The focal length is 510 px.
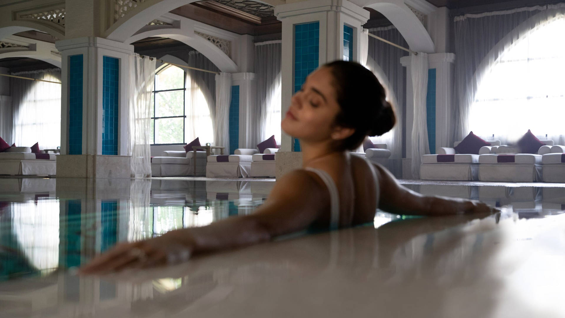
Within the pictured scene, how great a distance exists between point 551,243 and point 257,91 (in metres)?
11.4

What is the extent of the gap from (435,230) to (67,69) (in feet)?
28.9

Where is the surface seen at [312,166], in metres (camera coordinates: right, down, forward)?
(0.07, 0.02, 1.28)

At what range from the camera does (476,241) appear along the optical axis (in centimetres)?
112

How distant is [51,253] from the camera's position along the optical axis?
1.02m

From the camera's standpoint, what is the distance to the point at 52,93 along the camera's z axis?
1551cm

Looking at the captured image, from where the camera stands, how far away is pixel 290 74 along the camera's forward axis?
6.44m

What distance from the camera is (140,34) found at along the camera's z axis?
31.7 ft

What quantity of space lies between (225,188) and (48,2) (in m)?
6.67

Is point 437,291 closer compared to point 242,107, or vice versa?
point 437,291

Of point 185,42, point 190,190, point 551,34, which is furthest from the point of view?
point 185,42

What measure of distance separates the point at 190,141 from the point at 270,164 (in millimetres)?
3919

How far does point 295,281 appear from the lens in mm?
708

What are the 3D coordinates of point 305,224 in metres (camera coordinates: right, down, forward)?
(0.05, 0.15, 1.17)

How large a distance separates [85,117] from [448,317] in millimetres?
8817

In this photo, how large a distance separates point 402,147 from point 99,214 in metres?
9.19

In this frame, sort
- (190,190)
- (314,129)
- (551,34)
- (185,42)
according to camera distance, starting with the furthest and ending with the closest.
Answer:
(185,42) → (551,34) → (190,190) → (314,129)

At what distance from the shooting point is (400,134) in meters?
10.5

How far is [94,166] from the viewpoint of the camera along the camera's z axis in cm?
849

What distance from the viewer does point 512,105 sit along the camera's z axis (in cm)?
952

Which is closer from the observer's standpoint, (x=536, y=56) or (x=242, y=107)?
(x=536, y=56)

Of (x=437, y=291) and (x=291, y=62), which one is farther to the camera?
(x=291, y=62)

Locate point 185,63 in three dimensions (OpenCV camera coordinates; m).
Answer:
(-2.53, -2.50, 13.20)
